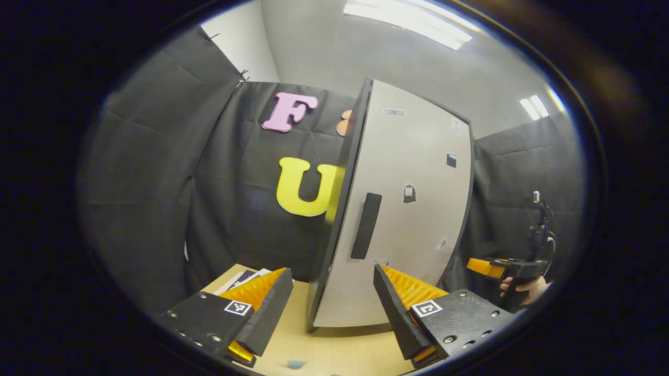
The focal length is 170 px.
Query: Is point x=308, y=267 nearer the camera than point x=351, y=213, or is it the reverse?
Result: Between point x=308, y=267 and point x=351, y=213, the one that comes first in depth is point x=351, y=213.
Query: I'd like the distance from the camera to the dark vertical handle @ x=366, y=226.
Result: The dark vertical handle @ x=366, y=226 lies at roughly 35.2 centimeters from the camera.
Query: Estimate depth: point x=300, y=164.
Result: Point x=300, y=164 lies at roughly 88.0 centimeters from the camera.
Query: So how far is point x=308, y=267 from the dark vertical handle @ x=366, y=226?
Result: The straight-line distance between point x=308, y=267 and the dark vertical handle @ x=366, y=226 is 66.4 centimeters.
